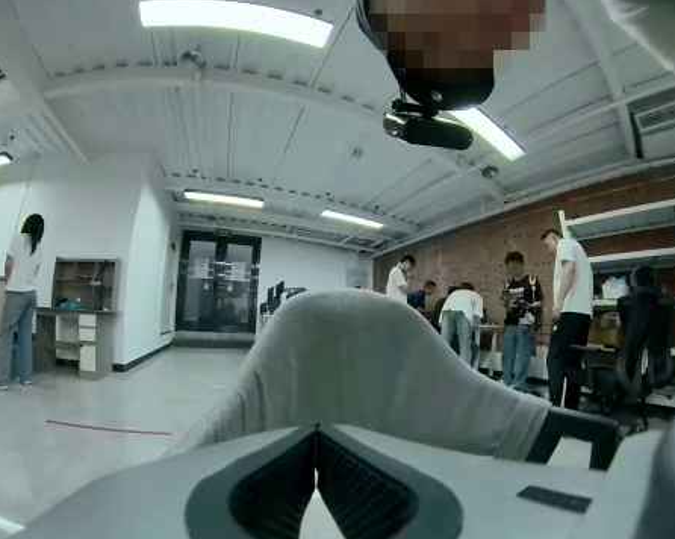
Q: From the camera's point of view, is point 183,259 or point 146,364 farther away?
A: Point 183,259 is more distant.
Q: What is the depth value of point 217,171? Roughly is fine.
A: The camera is 311cm from point 217,171.
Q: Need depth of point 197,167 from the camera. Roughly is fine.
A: It's roughly 293cm from the lens.
